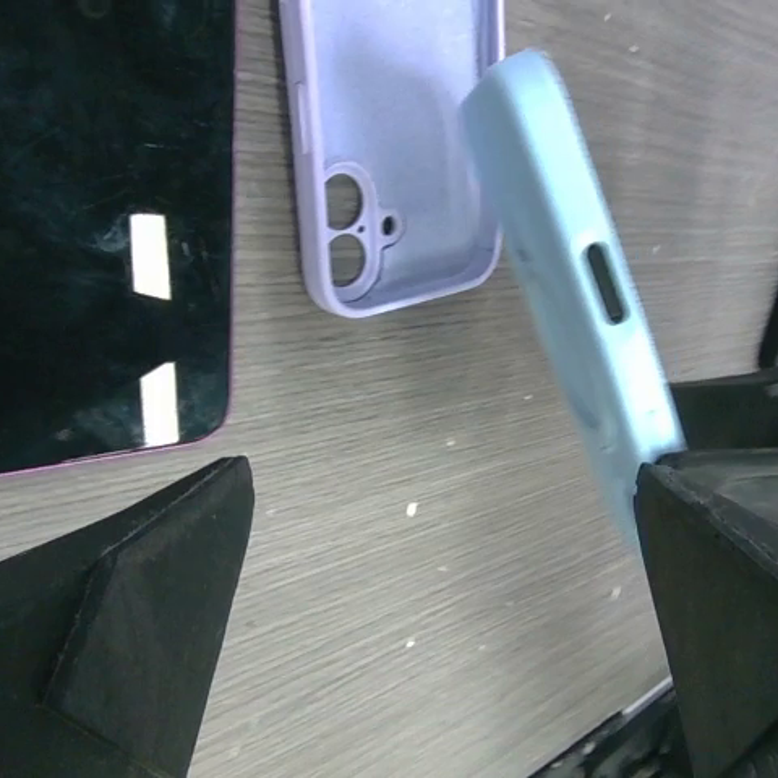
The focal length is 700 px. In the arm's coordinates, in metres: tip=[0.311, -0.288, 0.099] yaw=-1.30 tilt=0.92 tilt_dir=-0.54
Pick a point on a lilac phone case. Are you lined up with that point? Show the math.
Lilac phone case: at (389, 57)
Going straight down, the gripper lands at: (247, 392)
Offset right in the picture ≈ 0.049 m
Offset up in the picture ≈ 0.095 m
Picture right, in the arm's axes = (cos(yaw), sin(yaw)) = (cos(-1.30), sin(-1.30)) = (0.267, -0.964)
Picture up, in the arm's axes = (-sin(yaw), cos(yaw)) = (0.964, 0.267)
Move = offset right × picture right + offset up × picture up = 0.049 × (0.267, -0.964) + 0.095 × (0.964, 0.267) = (0.105, -0.022) m
Target = tip + move = (0.311, -0.288) + (0.105, -0.022) = (0.416, -0.310) m
Distance to move = √(0.105² + (-0.022)²) = 0.107 m
Lined up (within 0.02 m)? 0.107 ≥ 0.02, so no
